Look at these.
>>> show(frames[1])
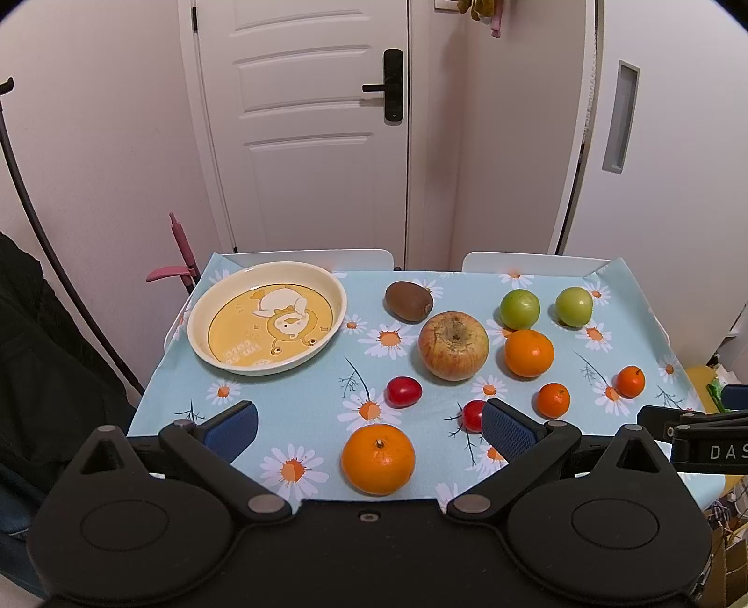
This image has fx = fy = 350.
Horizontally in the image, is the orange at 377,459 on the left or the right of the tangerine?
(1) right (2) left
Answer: 2
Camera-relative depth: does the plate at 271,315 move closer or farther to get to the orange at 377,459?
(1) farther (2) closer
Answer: 2
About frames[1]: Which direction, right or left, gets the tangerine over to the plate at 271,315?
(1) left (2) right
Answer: 1
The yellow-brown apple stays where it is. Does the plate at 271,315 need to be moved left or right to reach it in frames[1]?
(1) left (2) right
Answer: 2
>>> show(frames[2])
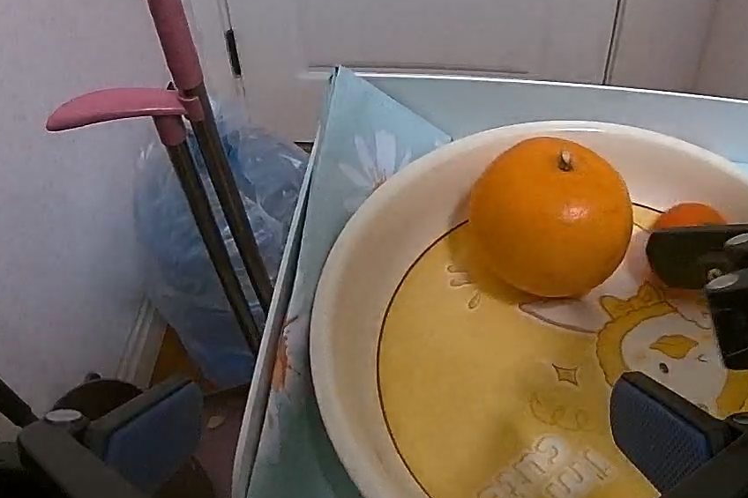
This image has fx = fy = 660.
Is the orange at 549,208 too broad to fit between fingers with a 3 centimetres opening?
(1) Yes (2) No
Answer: 1
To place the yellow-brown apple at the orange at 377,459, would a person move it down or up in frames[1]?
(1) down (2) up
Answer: 1
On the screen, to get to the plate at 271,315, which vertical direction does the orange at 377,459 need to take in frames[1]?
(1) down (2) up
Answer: 2
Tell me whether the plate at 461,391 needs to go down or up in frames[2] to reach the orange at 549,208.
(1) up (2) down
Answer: 1
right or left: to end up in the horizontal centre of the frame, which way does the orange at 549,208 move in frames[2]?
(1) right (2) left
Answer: 2
